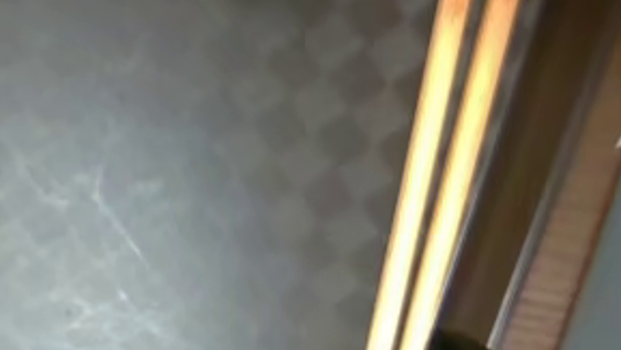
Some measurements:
(1) What is the direct line distance between the spot at pixel (230, 175) and the spot at pixel (276, 232)?
a. 22 millimetres
b. 41 millimetres
c. 76 millimetres
d. 142 millimetres
Solution: a. 22 millimetres
(2) Please report the distance between the lens and the spot at pixel (41, 288).
a. 99 millimetres
b. 206 millimetres
c. 47 millimetres
d. 430 millimetres
Solution: b. 206 millimetres
(3) how far away is the spot at pixel (114, 271) from the camera in this shot
a. 410 millimetres
b. 207 millimetres
Solution: b. 207 millimetres
(4) How far off is the spot at pixel (41, 288) from the spot at pixel (516, 22)?
a. 1079 millimetres
b. 296 millimetres
c. 565 millimetres
d. 155 millimetres
Solution: d. 155 millimetres
